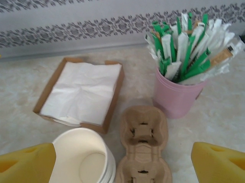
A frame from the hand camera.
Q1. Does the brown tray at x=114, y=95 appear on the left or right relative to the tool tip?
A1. left

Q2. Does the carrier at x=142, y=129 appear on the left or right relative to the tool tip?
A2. right

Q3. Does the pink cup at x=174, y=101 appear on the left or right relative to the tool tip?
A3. right

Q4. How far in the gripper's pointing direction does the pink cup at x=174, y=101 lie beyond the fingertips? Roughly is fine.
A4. 22 centimeters

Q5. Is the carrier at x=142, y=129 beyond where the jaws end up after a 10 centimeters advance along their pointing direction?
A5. yes

